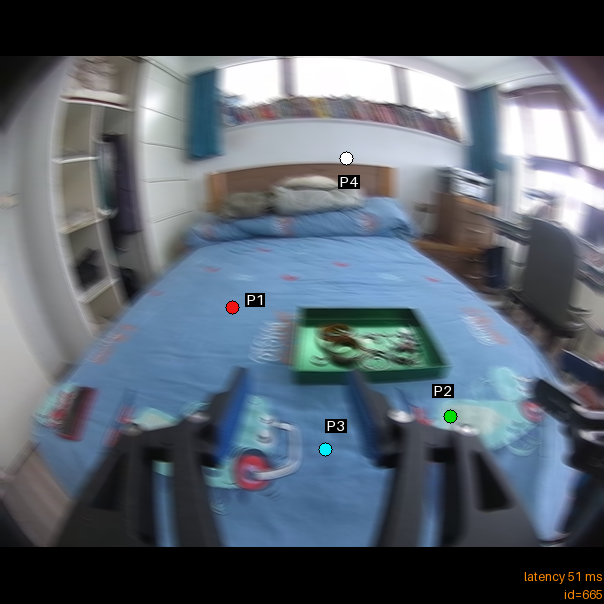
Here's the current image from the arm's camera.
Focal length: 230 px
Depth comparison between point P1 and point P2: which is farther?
Point P1

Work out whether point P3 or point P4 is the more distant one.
Point P4

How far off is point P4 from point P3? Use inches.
78.8 inches

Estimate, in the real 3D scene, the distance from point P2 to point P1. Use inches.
24.3 inches

